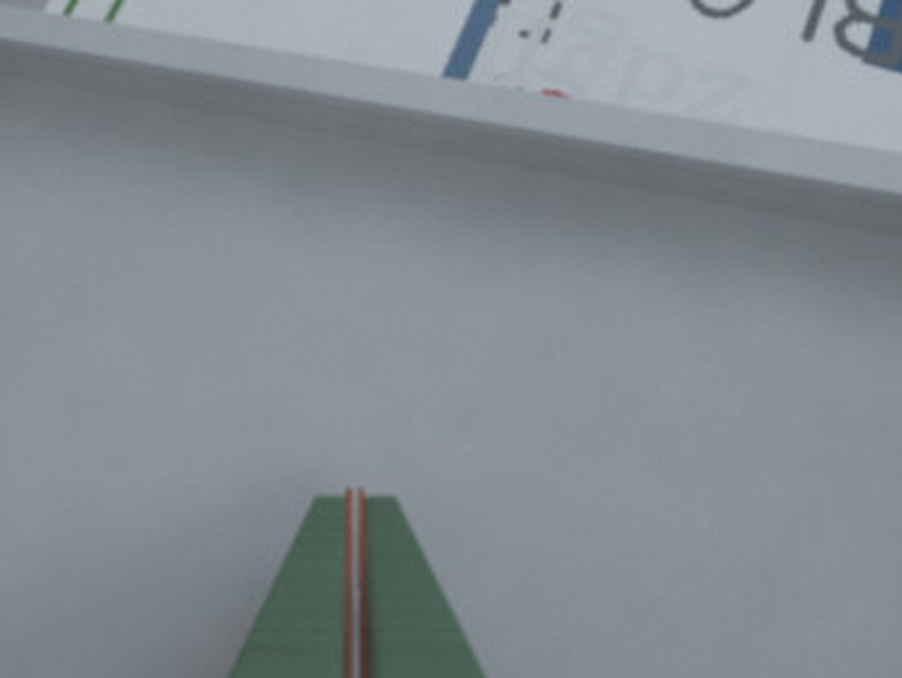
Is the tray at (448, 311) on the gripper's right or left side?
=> right
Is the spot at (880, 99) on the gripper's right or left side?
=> right
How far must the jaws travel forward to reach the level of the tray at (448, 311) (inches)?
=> 1.0 in
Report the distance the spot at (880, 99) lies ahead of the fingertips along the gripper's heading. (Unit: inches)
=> 1.5 in
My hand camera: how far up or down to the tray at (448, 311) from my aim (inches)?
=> up by 0.9 in
